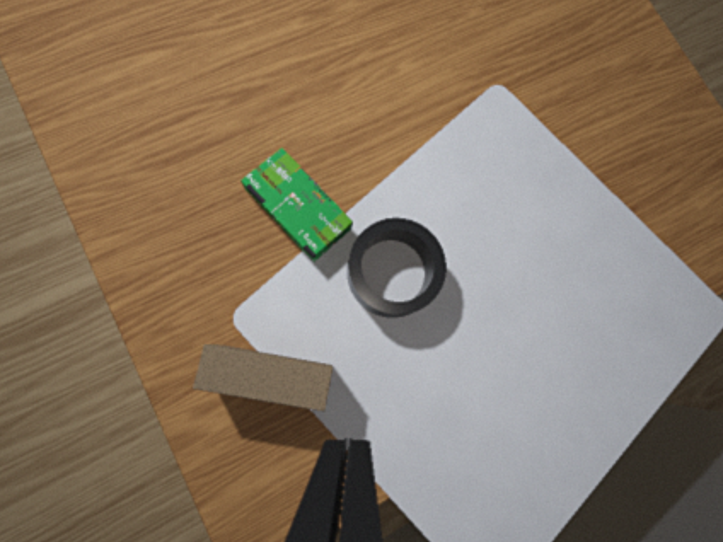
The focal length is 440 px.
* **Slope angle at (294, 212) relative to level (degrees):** 0°
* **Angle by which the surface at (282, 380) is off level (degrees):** 0°
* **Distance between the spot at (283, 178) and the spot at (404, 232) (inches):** 6 inches
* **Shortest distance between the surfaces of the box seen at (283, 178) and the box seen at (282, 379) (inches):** 4 inches
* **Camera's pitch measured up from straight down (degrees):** 11°
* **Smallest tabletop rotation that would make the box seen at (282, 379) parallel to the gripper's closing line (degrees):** 9°
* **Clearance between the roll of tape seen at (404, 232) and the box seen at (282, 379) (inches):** 3 inches
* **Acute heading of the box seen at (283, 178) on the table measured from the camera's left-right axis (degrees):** 47°
